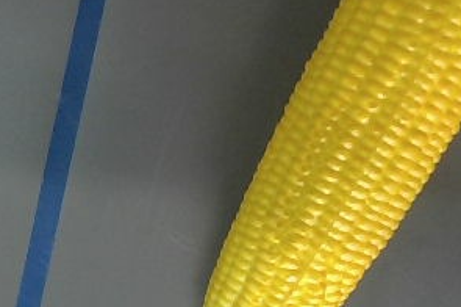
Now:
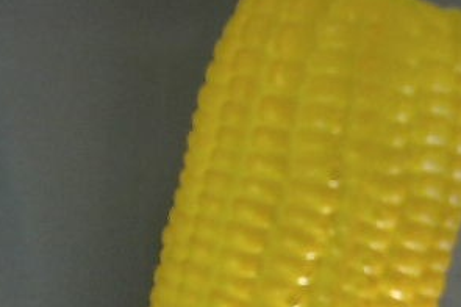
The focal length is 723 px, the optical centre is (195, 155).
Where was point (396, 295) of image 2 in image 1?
[429, 117]
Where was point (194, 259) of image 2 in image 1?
[324, 76]
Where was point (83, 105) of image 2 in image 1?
out of view
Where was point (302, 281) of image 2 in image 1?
[380, 96]
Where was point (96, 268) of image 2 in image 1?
[255, 80]
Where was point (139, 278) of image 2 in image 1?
[279, 92]
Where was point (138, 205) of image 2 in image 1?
[289, 49]
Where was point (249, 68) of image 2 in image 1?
out of view
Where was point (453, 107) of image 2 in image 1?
out of view
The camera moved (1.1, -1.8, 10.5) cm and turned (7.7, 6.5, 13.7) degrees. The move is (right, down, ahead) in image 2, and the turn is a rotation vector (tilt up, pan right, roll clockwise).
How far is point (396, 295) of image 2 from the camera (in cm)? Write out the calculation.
Same point in image 1: (429, 117)
Lens distortion: small
Without the rotation = (429, 117) rotated by (-7.7, -6.5, -13.7) degrees = (338, 170)
Disparity in y = 170 - 295 = -125 px
Pixels from centre = 170 - 155 = 15 px
Depth = (focal length * move down - pixels from centre * move ahead) / disparity = (723 * (-1.8) - 15 * 10.5) / (-125) = (-1301.4 - 157.5) / (-125) = -1458.9 / (-125) = 11.7 cm
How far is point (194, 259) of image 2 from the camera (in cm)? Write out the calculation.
Same point in image 1: (324, 76)
Lens distortion: small
Without the rotation = (324, 76) rotated by (-7.7, -6.5, -13.7) degrees = (230, 155)
Disparity in y = 155 - 259 = -104 px
Pixels from centre = 155 - 155 = 0 px
Depth = (focal length * move down - pixels from centre * move ahead) / disparity = (723 * (-1.8) - 0 * 10.5) / (-104) = (-1301.4 - 0) / (-104) = -1301.4 / (-104) = 12.5 cm
